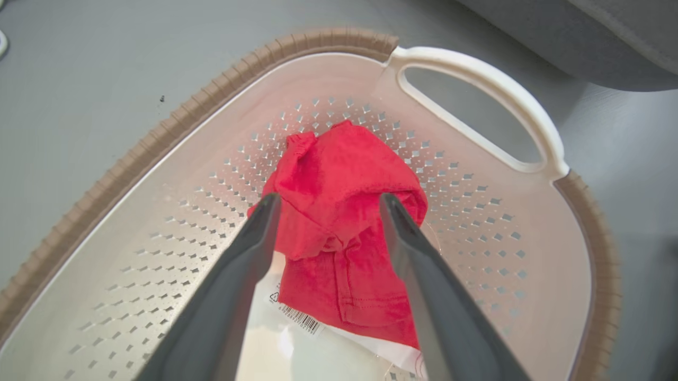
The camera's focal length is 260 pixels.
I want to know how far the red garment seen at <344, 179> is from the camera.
14.7 centimetres, roughly.
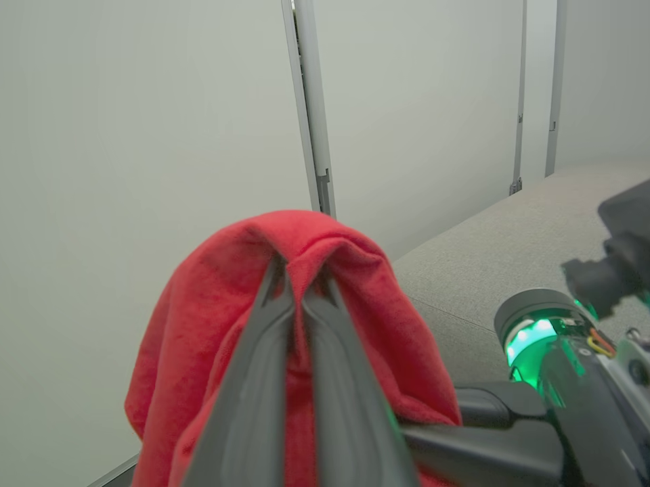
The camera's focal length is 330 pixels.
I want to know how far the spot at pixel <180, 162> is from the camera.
56.8 centimetres, roughly.
